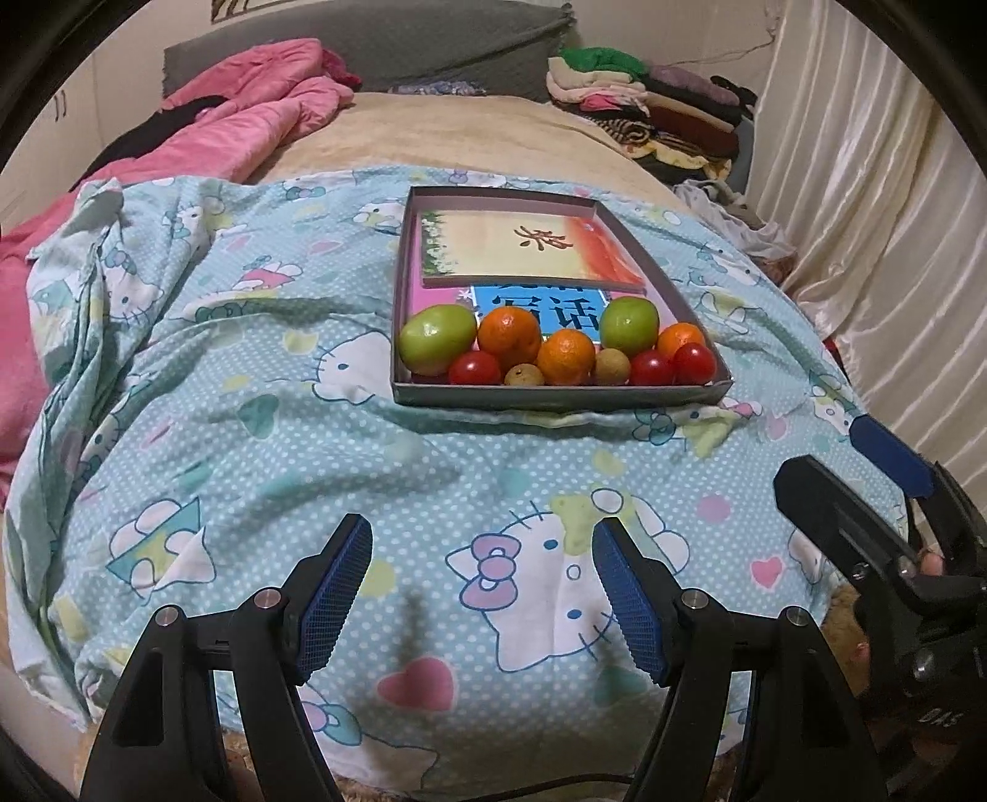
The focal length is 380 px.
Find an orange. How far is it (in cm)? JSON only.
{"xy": [567, 358], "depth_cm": 21.5}
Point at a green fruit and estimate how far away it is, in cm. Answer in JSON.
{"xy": [440, 332], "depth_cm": 21.0}
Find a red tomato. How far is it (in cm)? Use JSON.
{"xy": [478, 366], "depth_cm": 20.8}
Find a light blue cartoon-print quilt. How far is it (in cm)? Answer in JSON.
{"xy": [221, 413], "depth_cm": 18.3}
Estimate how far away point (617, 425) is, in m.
0.222
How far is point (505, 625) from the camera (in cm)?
15.6
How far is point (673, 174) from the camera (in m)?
1.241
